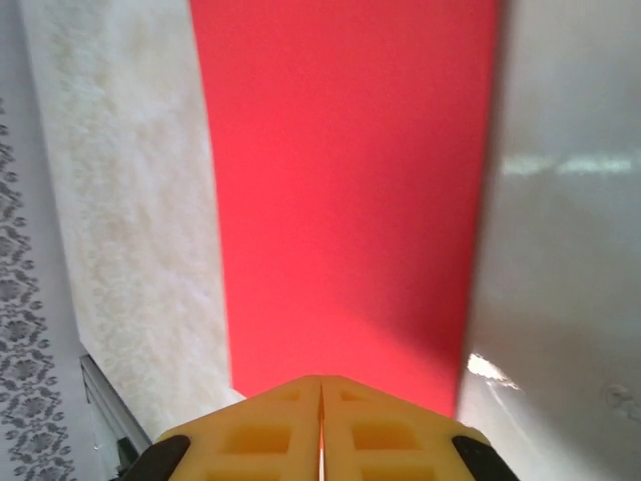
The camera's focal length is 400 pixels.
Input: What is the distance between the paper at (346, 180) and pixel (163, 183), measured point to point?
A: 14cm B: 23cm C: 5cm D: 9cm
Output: A
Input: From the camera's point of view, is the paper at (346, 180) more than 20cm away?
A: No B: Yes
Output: A
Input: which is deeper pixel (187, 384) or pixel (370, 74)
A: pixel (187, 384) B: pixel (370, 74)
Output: A
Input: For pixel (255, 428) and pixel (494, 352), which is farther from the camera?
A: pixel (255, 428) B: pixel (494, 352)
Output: B
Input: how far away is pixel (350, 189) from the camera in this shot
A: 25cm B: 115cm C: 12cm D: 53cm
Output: C
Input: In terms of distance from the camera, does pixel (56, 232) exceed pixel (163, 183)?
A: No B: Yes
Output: B
